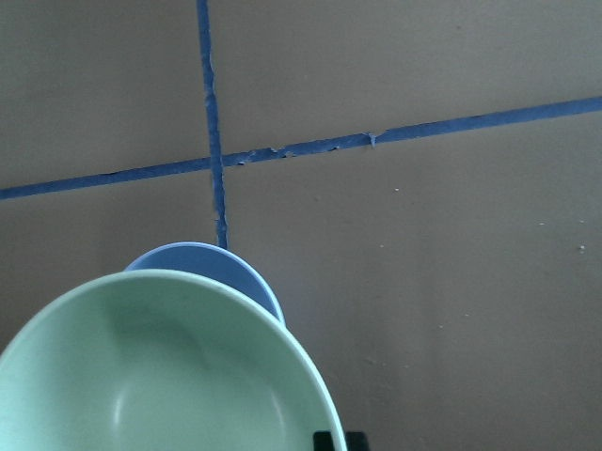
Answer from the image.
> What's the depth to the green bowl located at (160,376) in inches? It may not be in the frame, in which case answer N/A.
7.8 in
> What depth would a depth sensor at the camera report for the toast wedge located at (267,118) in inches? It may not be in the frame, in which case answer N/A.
N/A
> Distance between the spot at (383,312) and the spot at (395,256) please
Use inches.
1.7 in
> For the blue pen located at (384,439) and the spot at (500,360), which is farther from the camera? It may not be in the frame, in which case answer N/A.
N/A
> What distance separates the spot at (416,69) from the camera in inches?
13.2 in
